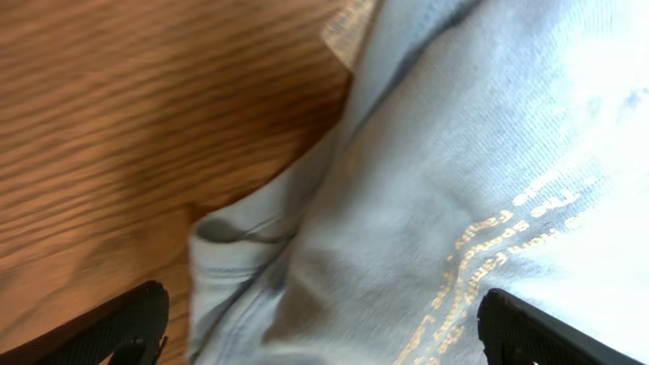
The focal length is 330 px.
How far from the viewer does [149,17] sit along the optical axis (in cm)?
10.6

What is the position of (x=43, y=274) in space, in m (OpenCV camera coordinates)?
(-0.119, 0.038, 0.137)

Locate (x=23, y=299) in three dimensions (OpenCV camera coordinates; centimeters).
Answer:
(-13.0, 5.0, 14.1)

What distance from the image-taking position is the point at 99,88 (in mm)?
113

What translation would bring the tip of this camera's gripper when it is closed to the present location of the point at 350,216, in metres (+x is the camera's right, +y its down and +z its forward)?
(0.009, -0.023, 0.015)

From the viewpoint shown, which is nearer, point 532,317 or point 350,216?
point 532,317

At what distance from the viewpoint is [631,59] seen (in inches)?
4.07

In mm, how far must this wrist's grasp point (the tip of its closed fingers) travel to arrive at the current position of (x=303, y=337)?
29

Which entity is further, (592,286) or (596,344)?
(592,286)

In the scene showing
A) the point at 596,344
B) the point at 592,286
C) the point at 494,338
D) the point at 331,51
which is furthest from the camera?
the point at 592,286

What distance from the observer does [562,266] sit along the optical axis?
0.421ft

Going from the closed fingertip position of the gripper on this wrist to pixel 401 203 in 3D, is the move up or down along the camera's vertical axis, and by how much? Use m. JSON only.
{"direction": "up", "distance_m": 0.027}

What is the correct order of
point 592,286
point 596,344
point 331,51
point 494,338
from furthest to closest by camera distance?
point 592,286 > point 331,51 > point 494,338 > point 596,344

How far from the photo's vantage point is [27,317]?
14.4 centimetres

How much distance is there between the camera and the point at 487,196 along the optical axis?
110mm

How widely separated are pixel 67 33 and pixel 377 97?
0.10 m

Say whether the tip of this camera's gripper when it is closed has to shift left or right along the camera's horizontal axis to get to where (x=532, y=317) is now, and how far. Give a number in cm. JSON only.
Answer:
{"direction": "right", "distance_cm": 4.8}

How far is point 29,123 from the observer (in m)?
0.12

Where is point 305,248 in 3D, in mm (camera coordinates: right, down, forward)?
(-7, 23, 116)

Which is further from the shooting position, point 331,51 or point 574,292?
point 574,292

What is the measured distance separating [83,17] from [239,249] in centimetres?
9.5

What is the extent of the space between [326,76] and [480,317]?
0.295 feet

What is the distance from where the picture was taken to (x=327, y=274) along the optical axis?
113mm

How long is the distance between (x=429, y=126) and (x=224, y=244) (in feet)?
0.29

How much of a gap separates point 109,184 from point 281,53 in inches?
3.22

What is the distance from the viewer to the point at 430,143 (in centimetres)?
10.3

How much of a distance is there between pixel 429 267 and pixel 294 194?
56 mm
